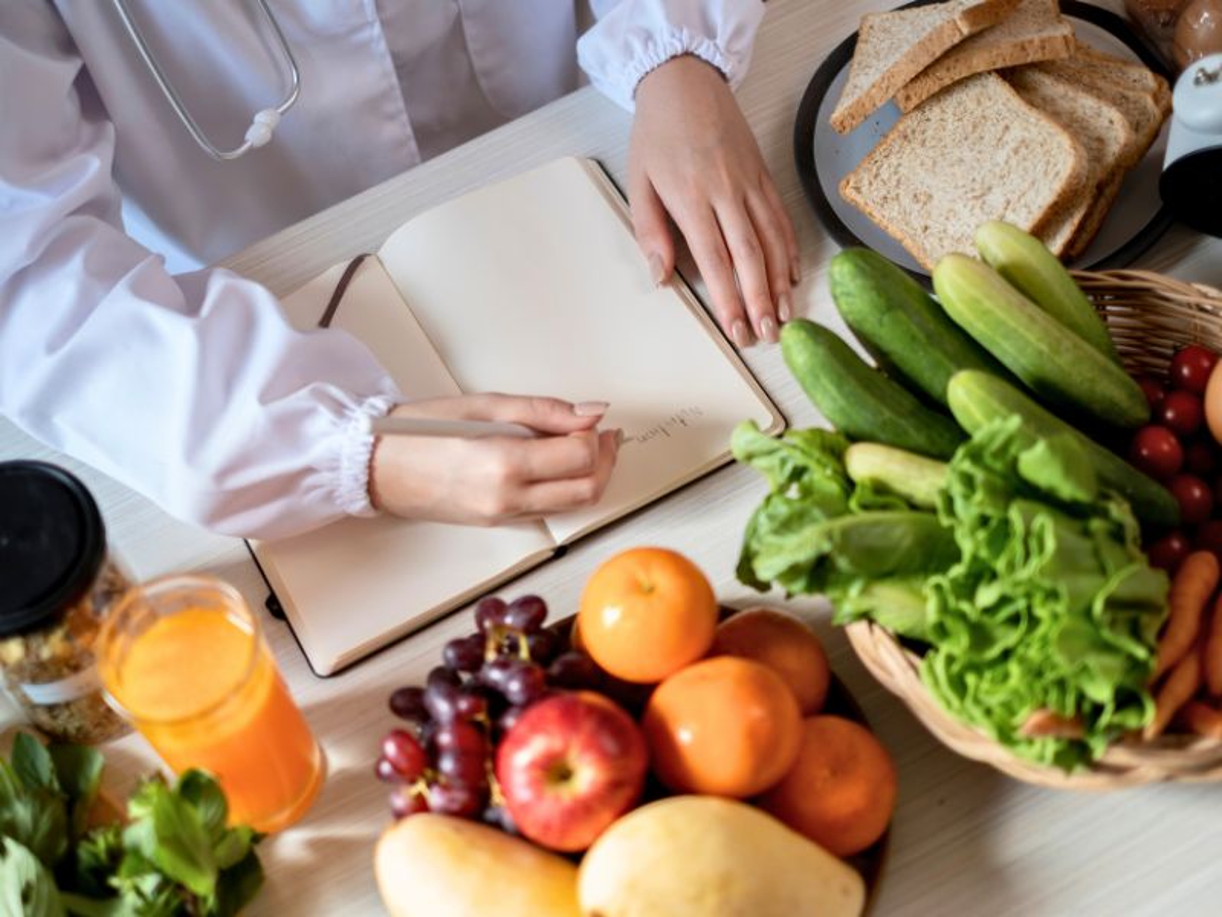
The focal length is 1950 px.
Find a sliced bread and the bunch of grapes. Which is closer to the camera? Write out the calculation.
Sliced bread: pixel (966, 168), depth ≈ 115.8 cm
Bunch of grapes: pixel (474, 709), depth ≈ 90.1 cm
Comparison: 90.1 < 115.8
Closer to the camera: bunch of grapes
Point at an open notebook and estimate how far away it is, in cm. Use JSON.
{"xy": [521, 338], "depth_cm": 114.9}
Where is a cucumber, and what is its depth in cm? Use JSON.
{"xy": [1106, 465], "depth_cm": 90.5}
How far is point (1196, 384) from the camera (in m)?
0.969
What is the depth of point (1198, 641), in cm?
87.1
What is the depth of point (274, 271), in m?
1.214
